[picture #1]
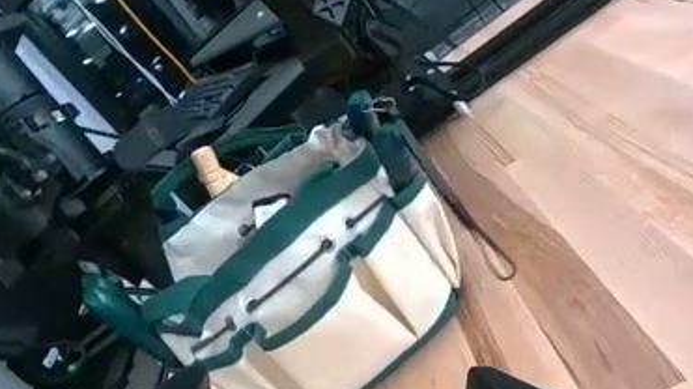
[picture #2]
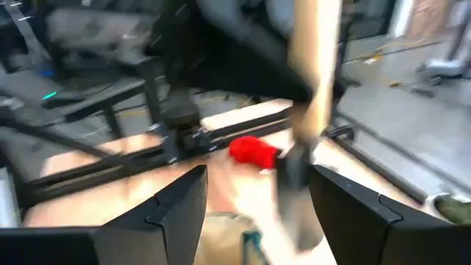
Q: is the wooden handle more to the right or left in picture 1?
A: Left.
